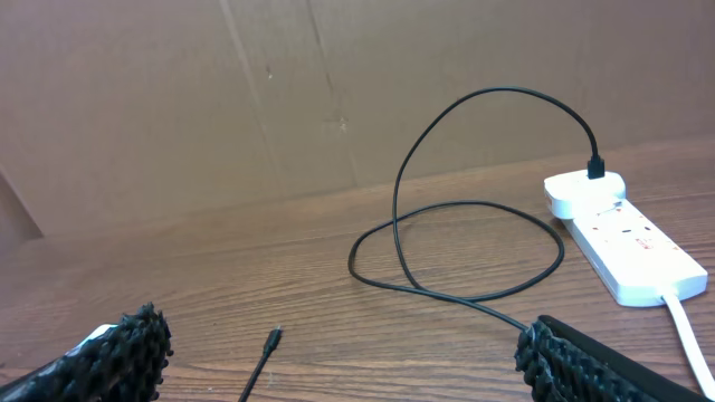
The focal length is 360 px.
**Pixel (256, 165) and pixel (465, 89): which one is nearer to the camera?**
pixel (465, 89)

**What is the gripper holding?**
Nothing

**What's the z-distance of pixel (240, 345) from the camera?**
14.6 in

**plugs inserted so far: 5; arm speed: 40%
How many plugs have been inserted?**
5 plugs

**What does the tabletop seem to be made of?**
The tabletop seems to be made of wood.

**Which one's nearer, pixel (164, 230) or the socket at pixel (626, 236)?**
the socket at pixel (626, 236)

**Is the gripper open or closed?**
Open

**Pick the nearer of pixel (368, 227) and pixel (373, 363).**
pixel (373, 363)

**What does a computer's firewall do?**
A firewall monitors network traffic and blocks connections that its rules don't allow.

